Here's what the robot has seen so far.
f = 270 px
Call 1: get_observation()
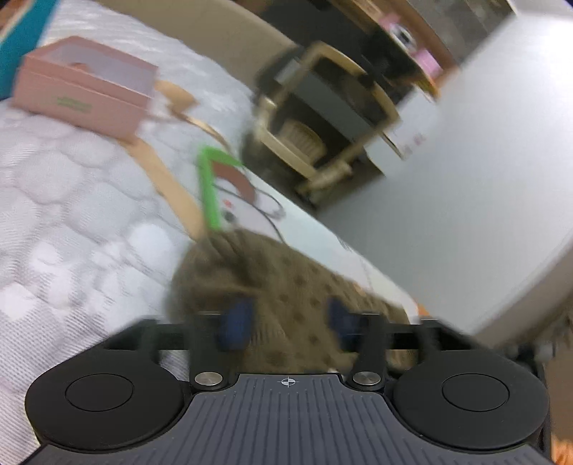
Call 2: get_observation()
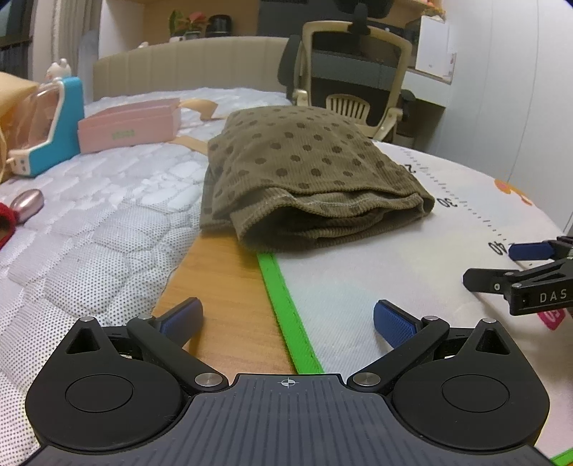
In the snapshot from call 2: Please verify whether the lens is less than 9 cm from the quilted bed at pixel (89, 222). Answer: no
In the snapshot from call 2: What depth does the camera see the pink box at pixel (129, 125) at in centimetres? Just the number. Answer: 38.5
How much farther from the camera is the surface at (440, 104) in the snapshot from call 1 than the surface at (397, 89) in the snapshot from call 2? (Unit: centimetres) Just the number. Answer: 46.2
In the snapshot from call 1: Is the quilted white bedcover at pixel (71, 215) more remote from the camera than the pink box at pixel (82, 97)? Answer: no
